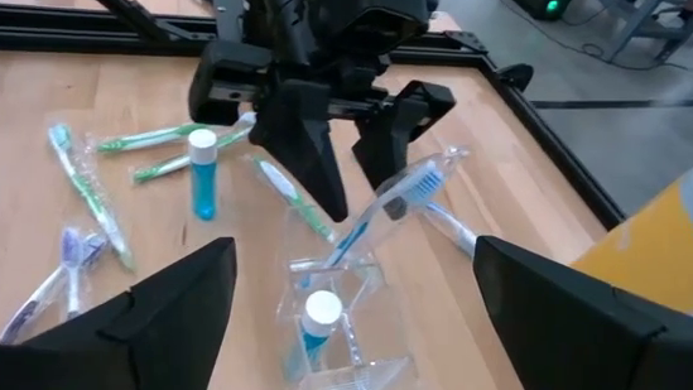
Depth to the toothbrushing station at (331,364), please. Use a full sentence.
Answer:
The camera sees the toothbrushing station at (331,364) at a depth of 32.7 centimeters.
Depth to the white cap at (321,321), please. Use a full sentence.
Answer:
The camera sees the white cap at (321,321) at a depth of 24.7 centimeters.
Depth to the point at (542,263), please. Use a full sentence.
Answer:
The camera sees the point at (542,263) at a depth of 9.1 centimeters.
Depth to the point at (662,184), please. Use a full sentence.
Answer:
The camera sees the point at (662,184) at a depth of 223.0 centimeters.
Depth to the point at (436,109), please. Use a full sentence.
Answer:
The camera sees the point at (436,109) at a depth of 30.0 centimeters.
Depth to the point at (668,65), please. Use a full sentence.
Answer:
The camera sees the point at (668,65) at a depth of 332.4 centimeters.
